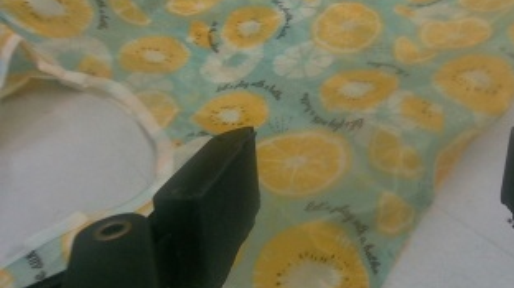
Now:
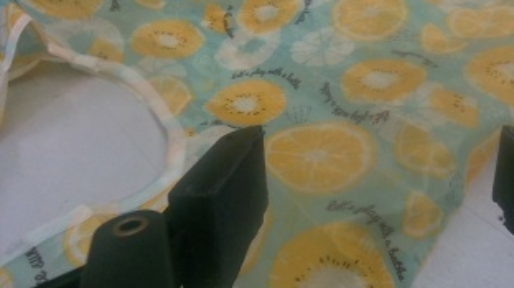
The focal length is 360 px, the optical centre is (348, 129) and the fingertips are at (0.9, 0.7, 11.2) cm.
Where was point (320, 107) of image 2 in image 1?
[300, 116]
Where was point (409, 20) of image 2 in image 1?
[383, 33]
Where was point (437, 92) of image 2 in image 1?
[407, 100]
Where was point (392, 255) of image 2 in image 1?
[367, 251]
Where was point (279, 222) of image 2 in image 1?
[261, 224]
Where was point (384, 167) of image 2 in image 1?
[358, 170]
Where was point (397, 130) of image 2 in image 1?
[371, 136]
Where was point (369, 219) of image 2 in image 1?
[344, 218]
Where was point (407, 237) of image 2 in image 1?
[381, 234]
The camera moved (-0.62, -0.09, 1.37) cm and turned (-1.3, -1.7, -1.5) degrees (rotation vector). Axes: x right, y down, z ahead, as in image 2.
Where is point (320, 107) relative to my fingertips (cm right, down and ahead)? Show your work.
In image 1: (300, 116)
Lens distortion: small
Corrected for the turn = (300, 116) rotated by (1.3, 1.7, 1.5) degrees = (311, 107)
Disparity in x = 311 − 320 = -9 px, too small to triangulate
Depth ≈ 19.5 cm
Right of the camera = (x − centre x) × depth / focal length = (320 − 348) × 19.5 / 360 = -1.5 cm
Down from the camera = (y − centre y) × depth / focal length = (107 − 129) × 19.5 / 360 = -1.2 cm
Offset = (right, down, depth) − fingertips = (-1.5, -1.2, 19.5) − (0.9, 0.7, 11.2) = (-2.4, -1.9, 8.3) cm
Between the fingers? no
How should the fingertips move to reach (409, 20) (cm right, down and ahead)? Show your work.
In image 1: (383, 33)
Lens distortion: small
Corrected for the turn = (383, 33) rotated by (1.3, 1.7, 1.5) degrees = (397, 25)
Disparity in x = 397 − 409 = -12 px
Pixels from centre = 397 − 348 = 49 px
Depth = (focal length × move right − pixels from centre × move ahead) / disparity = (360 × (-0.62) − 49 × 1.37) / (-12) = (-223.2 − 67.13) / (-12) = -290.33 / (-12) = 24.2 cm
Right of the camera = (x − centre x) × depth / focal length = (409 − 348) × 24.2 / 360 = 4.1 cm
Down from the camera = (y − centre y) × depth / focal length = (20 − 129) × 24.2 / 360 = -7.3 cm
Offset = (right, down, depth) − fingertips = (4.1, -7.3, 24.2) − (0.9, 0.7, 11.2) = (3.2, -8.0, 13.0) cm
Between the fingers? no
